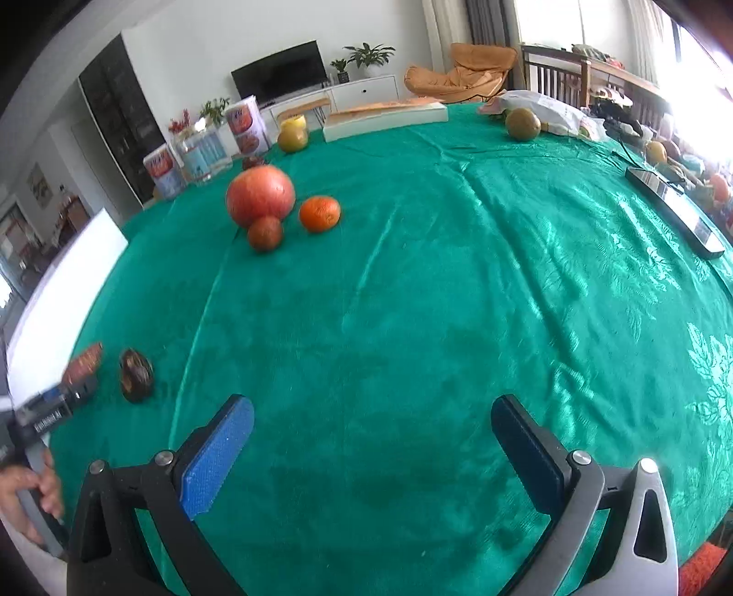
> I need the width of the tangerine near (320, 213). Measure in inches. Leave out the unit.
1.4
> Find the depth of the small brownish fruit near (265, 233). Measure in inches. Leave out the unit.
8.7
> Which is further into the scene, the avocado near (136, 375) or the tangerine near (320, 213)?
tangerine
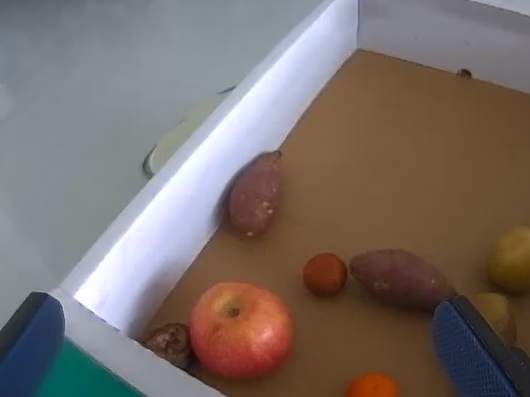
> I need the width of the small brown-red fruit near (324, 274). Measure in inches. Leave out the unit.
1.3
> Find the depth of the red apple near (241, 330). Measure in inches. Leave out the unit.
10.2
